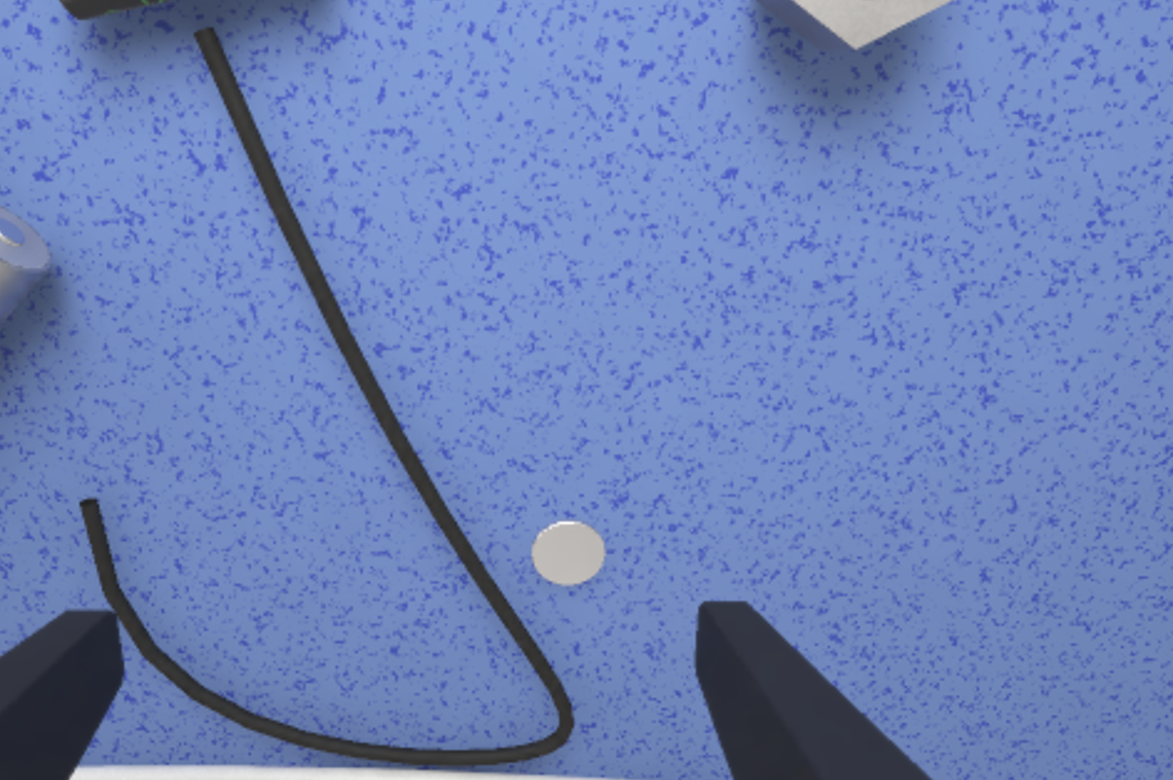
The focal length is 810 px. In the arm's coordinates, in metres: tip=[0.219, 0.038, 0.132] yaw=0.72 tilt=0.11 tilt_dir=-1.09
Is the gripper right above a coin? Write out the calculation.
Coin: at (567, 552)
Spot straight below the gripper: (445, 406)
Error right in the image ≈ 0.031 m
Error up in the image ≈ -0.039 m
Image right, in the arm's axes = (cos(yaw), sin(yaw)) = (cos(0.72), sin(0.72)) = (0.752, 0.659)
Image up, in the arm's axes = (-sin(yaw), cos(yaw)) = (-0.659, 0.752)
Move = error right · image right + error up · image up = 0.031 · (0.752, 0.659) + (-0.039) · (-0.659, 0.752) = (0.049, -0.009) m
Goal = tip + move = (0.219, 0.038) + (0.049, -0.009) = (0.268, 0.029) m
Length of the move = √(0.049² + (-0.009)²) = 0.050 m
Lined up (within 0.02 m)? 0.050 ≥ 0.02, so no
